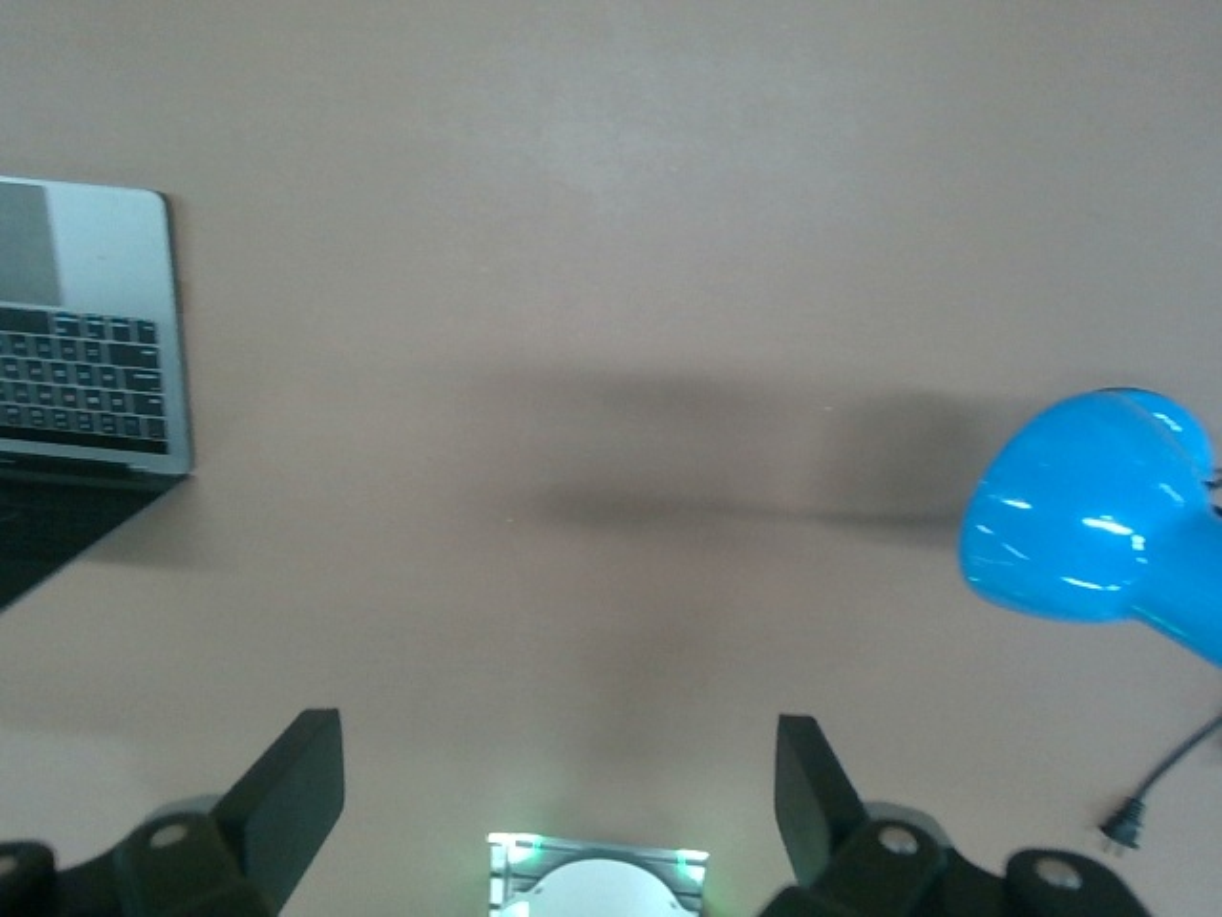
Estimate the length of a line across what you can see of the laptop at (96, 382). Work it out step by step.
Actual size ~ 24.8 cm
Endpoints: (96, 186), (96, 541)
Size in the image = 541 - 186 = 355 px
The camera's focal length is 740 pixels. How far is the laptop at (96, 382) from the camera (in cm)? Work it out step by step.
Depth = focal length * actual size / size in the image = 740 * 24.8 / 355 = 51.7 cm
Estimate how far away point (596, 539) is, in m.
0.580
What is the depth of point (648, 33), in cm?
47.3
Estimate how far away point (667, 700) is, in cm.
62.0
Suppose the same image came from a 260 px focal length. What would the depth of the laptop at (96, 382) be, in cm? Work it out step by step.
Depth = focal length * actual size / size in the image = 260 * 24.8 / 355 = 18.2 cm
